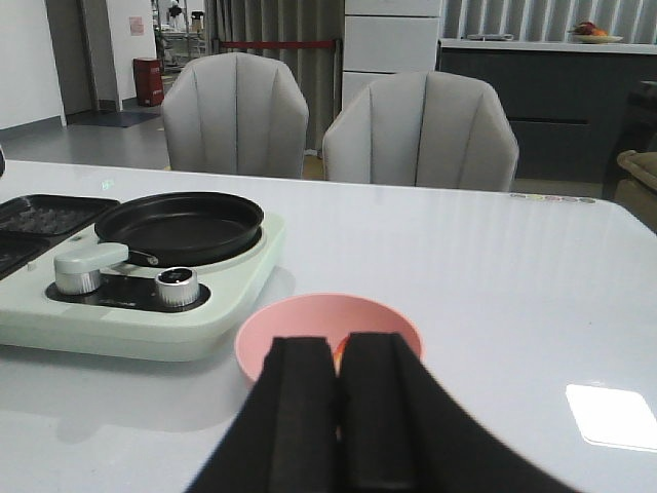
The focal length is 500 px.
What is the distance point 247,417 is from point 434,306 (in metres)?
0.459

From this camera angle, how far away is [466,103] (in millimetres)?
1275

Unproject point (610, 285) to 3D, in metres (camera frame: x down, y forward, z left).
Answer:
(0.057, 0.578, -0.322)

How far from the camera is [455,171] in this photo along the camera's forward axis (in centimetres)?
129.2

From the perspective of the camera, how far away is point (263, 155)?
1.813 metres

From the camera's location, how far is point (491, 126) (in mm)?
1215

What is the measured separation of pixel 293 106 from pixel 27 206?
1.186 metres

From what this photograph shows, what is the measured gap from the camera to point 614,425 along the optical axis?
1.220ft

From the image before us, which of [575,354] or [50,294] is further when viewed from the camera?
[575,354]

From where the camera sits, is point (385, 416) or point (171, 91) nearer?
point (385, 416)

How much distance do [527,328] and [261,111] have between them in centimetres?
145.1

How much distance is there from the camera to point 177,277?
0.398 meters

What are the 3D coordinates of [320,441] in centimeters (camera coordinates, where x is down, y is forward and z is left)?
(3.2, 7.9, 0.1)

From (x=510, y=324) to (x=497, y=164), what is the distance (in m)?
0.777

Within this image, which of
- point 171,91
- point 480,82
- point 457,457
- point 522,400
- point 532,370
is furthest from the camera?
point 171,91

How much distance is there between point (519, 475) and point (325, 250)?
0.575m

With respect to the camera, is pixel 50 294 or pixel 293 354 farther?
pixel 50 294

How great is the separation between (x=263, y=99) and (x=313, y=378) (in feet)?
5.764

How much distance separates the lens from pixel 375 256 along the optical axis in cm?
63.1

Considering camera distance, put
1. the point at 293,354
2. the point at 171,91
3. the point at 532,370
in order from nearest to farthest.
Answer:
the point at 293,354, the point at 532,370, the point at 171,91

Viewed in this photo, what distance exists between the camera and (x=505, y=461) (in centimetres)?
7.0

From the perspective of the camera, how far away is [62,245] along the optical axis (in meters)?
0.493

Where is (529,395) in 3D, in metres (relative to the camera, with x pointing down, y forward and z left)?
(0.126, 0.400, -0.159)
